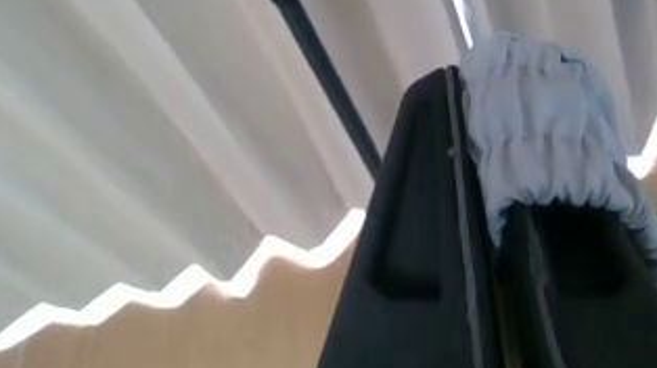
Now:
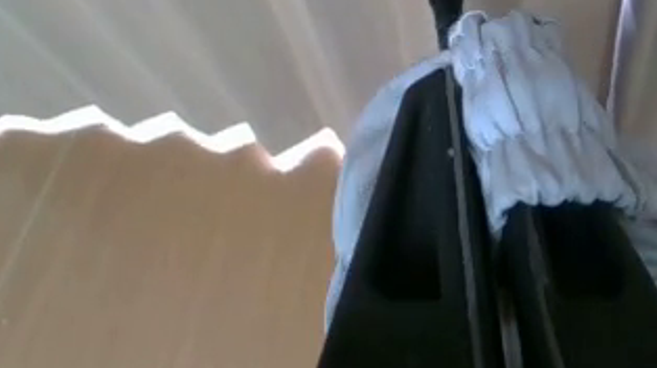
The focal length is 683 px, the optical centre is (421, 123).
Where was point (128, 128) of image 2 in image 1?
[80, 313]
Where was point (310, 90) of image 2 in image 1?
[240, 203]
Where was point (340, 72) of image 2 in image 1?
[255, 166]
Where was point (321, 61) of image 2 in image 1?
[235, 163]
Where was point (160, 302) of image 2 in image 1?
out of view
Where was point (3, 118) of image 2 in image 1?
out of view
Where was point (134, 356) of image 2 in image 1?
out of view
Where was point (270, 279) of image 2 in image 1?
out of view
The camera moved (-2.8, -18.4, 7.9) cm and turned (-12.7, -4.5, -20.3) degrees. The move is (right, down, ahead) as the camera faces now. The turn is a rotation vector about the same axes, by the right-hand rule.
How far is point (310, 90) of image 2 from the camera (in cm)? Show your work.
Same point in image 1: (240, 203)
Lens distortion: small
With the camera's turn undone = (240, 203) rotated by (12.7, 4.5, 20.3) degrees = (304, -4)
Disparity in y = -4 - 90 = -94 px
Pixels from centre = -4 - 123 = -127 px
Depth = (focal length × move down - pixels from centre × move ahead) / disparity = (683 × (-18.4) - (-127) × 7.9) / (-94) = (-12567.2 - (-1003.3)) / (-94) = -11563.9 / (-94) = 123.0 cm
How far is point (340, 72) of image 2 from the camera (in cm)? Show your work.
Same point in image 1: (255, 166)
Lens distortion: small
With the camera's turn undone = (255, 166) rotated by (12.7, 4.5, 20.3) degrees = (329, -34)
Disparity in y = -34 - 72 = -106 px
Pixels from centre = -34 - 123 = -157 px
Depth = (focal length × move down - pixels from centre × move ahead) / disparity = (683 × (-18.4) - (-157) × 7.9) / (-106) = (-12567.2 - (-1240.3)) / (-106) = -11326.9 / (-106) = 106.9 cm
